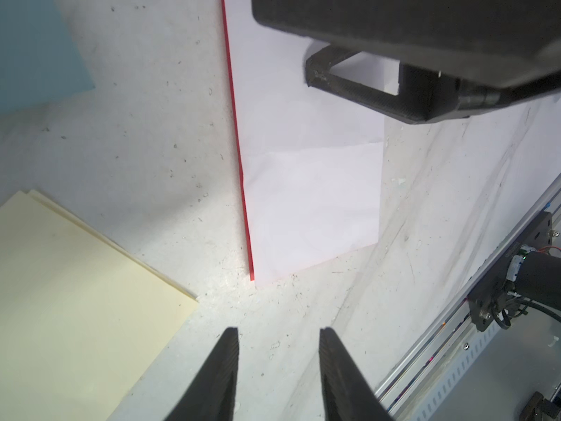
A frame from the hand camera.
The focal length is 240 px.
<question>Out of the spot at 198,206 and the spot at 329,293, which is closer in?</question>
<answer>spot at 198,206</answer>
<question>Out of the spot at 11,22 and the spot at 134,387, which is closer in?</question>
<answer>spot at 11,22</answer>
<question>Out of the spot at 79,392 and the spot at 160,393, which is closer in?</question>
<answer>spot at 79,392</answer>
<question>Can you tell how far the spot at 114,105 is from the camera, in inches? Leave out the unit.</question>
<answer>4.8</answer>
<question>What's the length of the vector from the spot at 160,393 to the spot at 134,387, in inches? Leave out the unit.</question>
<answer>0.7</answer>
